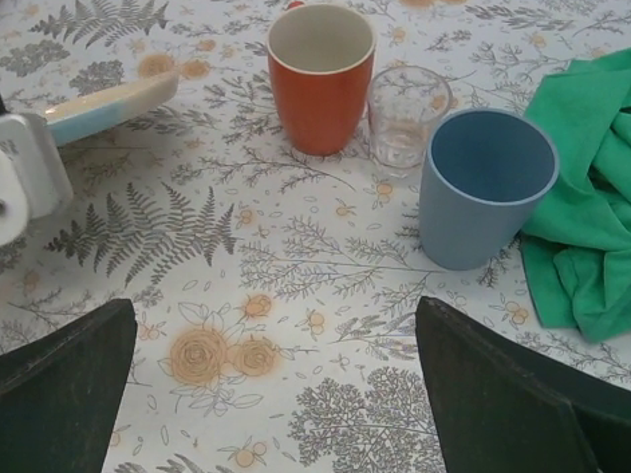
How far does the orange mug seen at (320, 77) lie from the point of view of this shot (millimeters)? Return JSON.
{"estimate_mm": 372}
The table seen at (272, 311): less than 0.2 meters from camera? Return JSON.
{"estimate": false}
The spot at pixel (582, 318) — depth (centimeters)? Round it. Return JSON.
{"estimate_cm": 36}
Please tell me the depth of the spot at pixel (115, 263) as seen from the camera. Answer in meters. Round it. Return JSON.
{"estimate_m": 0.41}
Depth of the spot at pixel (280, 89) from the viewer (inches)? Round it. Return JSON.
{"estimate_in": 16}
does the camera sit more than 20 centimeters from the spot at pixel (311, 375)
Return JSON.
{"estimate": true}
